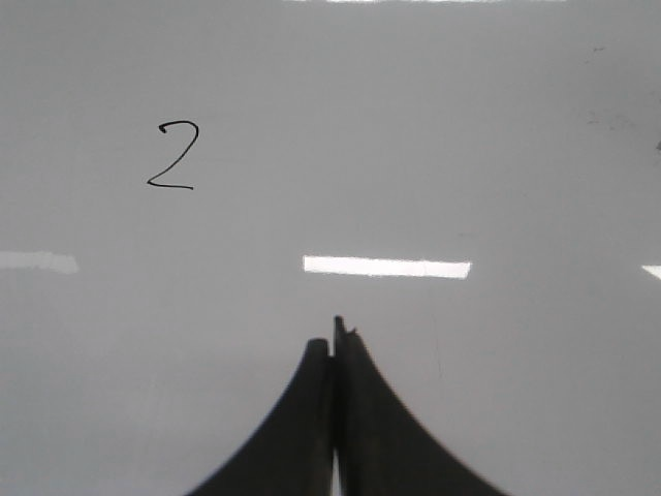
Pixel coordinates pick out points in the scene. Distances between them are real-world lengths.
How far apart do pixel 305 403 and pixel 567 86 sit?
0.384 metres

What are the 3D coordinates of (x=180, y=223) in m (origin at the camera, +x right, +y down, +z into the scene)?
(-0.110, -0.009, 0.381)

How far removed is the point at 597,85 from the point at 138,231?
1.189 feet

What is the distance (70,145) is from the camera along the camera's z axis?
39.4 cm

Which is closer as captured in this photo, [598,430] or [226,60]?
[598,430]

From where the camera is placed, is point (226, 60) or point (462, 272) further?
point (226, 60)

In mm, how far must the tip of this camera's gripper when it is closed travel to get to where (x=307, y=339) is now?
252

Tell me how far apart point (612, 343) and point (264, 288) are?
24.7 cm

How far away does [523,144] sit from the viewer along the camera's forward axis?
1.255 feet

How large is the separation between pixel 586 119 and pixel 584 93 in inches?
0.81

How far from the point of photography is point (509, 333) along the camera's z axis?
36.0cm

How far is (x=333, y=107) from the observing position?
15.47 inches

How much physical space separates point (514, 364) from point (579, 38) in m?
0.252

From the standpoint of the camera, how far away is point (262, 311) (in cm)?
36.8

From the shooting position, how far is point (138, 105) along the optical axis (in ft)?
1.304

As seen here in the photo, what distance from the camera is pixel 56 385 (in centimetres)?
36.5

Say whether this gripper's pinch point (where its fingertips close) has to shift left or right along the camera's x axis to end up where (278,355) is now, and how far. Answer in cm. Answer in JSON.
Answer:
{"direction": "left", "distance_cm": 3.8}

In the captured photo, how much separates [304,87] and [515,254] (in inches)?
7.99

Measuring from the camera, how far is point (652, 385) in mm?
352

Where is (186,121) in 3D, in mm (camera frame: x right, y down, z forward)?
(-109, -88, 394)

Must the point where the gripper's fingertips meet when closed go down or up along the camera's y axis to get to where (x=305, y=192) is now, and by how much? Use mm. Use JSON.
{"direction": "up", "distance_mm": 65}

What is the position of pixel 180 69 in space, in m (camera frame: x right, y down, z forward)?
(-0.115, -0.130, 0.401)

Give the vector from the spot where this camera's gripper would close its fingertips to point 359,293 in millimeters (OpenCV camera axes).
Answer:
(21, 10, 251)

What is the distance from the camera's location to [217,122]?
39.4cm

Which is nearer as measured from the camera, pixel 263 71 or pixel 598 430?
pixel 598 430
